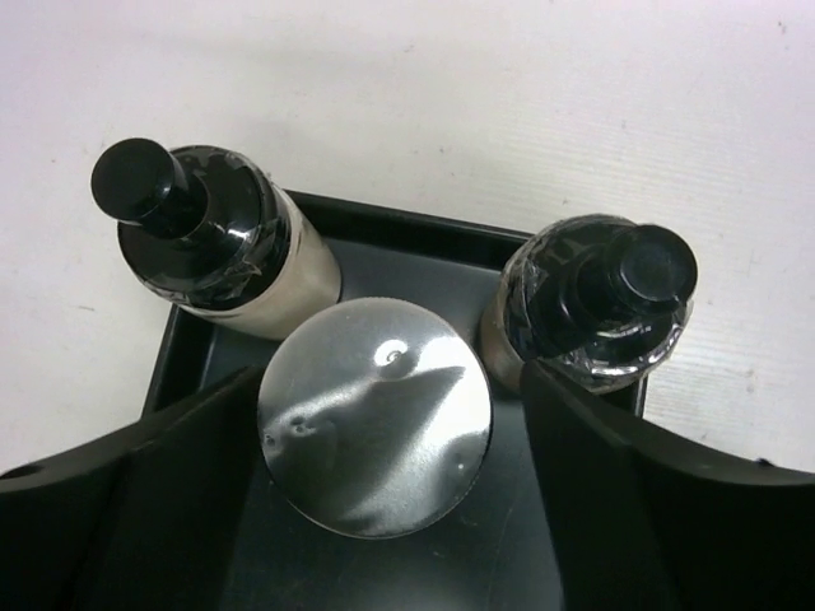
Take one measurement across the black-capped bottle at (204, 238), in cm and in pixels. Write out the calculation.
Real size ≈ 5.6 cm
Opposite edges: (145, 284), (274, 185)
Size in the image = sqrt((274 - 145)^2 + (284 - 185)^2) = 163 px
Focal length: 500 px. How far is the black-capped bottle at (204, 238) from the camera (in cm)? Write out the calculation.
Depth = focal length * real size / size in the image = 500 * 5.6 / 163 = 17.2 cm
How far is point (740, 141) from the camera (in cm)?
28.0
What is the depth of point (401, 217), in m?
0.26
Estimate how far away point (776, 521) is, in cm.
4.7
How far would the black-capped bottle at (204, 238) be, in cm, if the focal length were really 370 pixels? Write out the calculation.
Depth = focal length * real size / size in the image = 370 * 5.6 / 163 = 12.7 cm
